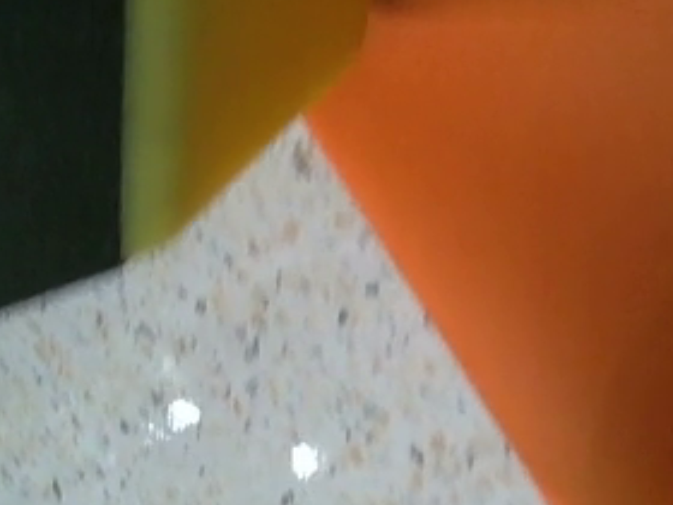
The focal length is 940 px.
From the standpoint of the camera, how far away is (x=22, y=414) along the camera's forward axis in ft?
0.749

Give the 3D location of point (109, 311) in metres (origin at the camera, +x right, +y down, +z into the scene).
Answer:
(-0.043, 0.011, 0.182)

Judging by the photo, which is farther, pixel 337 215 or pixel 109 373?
pixel 109 373

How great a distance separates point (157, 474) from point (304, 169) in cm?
8.7

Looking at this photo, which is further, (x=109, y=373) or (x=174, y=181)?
(x=109, y=373)

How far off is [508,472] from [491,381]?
0.013m

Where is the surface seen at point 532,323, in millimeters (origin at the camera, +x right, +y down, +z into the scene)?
(23, 8, 109)

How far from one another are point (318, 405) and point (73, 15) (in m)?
0.085

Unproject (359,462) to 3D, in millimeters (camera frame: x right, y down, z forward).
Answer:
(4, 32, 142)

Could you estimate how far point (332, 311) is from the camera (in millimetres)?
135

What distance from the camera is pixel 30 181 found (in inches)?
3.08

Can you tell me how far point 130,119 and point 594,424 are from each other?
0.063 m

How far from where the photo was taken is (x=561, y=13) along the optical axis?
95 mm

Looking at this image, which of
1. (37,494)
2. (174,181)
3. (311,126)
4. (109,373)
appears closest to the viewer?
(174,181)

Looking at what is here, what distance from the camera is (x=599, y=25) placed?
92 mm

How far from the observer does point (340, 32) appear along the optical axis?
0.098 meters

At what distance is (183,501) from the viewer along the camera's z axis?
0.609 feet

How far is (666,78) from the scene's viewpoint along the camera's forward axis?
0.089 meters

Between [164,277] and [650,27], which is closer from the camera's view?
[650,27]

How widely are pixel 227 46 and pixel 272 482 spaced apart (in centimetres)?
9.8

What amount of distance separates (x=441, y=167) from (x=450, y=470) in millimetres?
44

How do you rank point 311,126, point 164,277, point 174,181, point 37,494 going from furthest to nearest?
1. point 37,494
2. point 164,277
3. point 311,126
4. point 174,181

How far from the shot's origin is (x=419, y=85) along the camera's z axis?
0.110 meters
